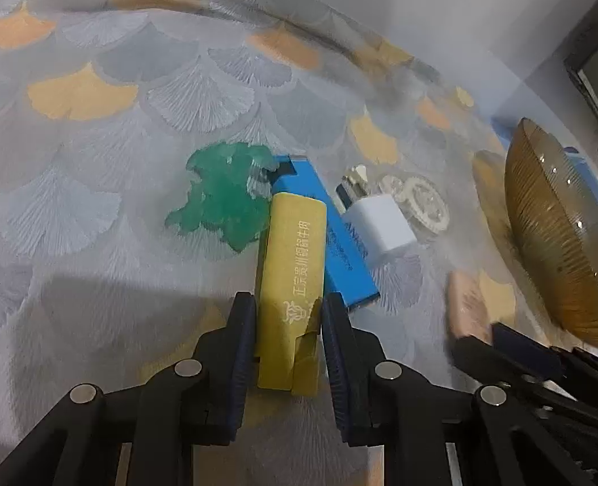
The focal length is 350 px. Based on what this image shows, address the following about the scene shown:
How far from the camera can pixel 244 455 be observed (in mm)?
100

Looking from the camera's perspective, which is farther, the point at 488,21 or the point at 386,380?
the point at 488,21

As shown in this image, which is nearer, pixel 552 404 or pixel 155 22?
pixel 552 404

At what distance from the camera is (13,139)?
10.6 cm

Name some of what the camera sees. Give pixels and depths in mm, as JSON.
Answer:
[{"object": "yellow bar", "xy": [293, 265], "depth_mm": 126}]

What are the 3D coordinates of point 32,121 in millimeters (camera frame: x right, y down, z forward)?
(-118, -51, 114)

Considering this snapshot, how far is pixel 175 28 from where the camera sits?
167 mm

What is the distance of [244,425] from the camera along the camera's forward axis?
106mm

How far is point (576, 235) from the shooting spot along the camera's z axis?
0.588 ft

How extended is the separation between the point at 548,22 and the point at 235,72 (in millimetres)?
462

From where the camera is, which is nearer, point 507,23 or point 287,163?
point 287,163

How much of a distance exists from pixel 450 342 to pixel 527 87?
488mm

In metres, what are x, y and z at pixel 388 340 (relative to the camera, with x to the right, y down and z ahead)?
(0.042, 0.046, 0.154)

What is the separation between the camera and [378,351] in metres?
0.09

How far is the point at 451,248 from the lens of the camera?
0.22m

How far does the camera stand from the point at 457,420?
64mm

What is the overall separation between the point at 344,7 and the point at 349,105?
15.9 cm

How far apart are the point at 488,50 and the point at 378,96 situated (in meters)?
0.25
